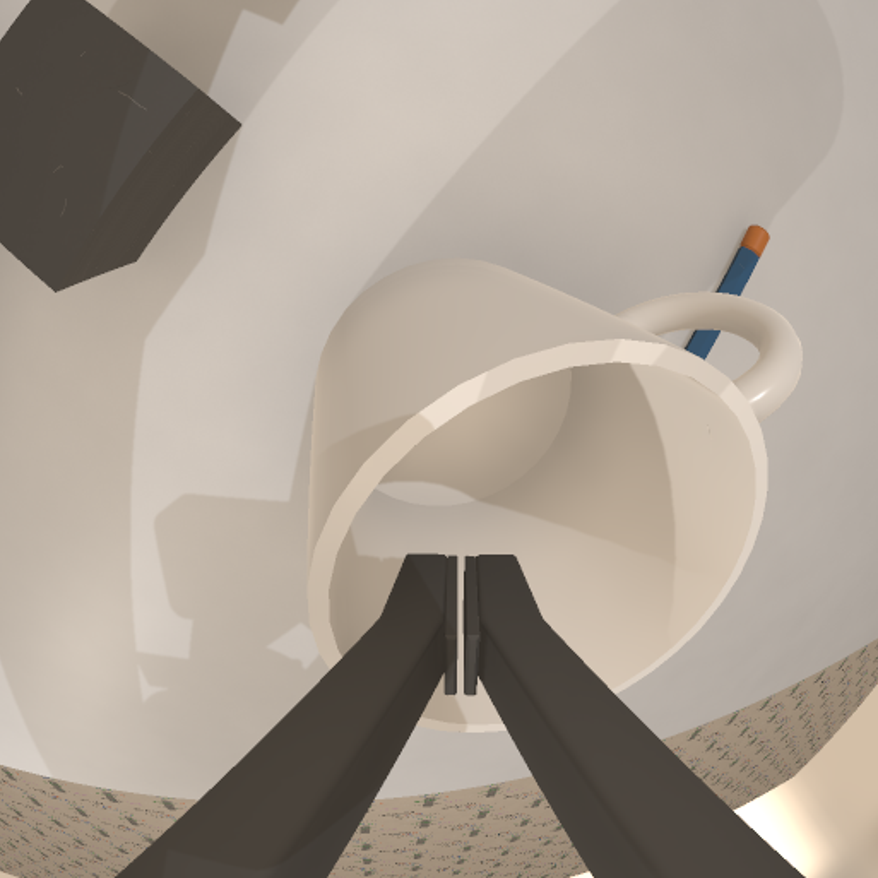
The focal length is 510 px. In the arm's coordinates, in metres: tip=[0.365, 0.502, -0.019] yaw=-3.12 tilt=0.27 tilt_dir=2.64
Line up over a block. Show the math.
Block: pixel (76, 141)
Where the gripper would land: (396, 399)
Offset right in the picture ~ -0.064 m
Offset up in the picture ~ 0.073 m
Picture right, in the arm's axes = (cos(yaw), sin(yaw)) = (cos(-3.12), sin(-3.12)) = (-1.000, -0.022)
Picture up, in the arm's axes = (-sin(yaw), cos(yaw)) = (0.022, -1.000)
Move = offset right * picture right + offset up * picture up = -0.064 * (-1.000, -0.022) + 0.073 * (0.022, -1.000) = (0.066, -0.072) m
New position = tip + move = (0.365, 0.502) + (0.066, -0.072) = (0.431, 0.430) m
Length of the move = sqrt(0.066**2 + (-0.072)**2) = 0.098 m
Lined up before moving (within 0.02 m)? 0.098 >= 0.02, so no
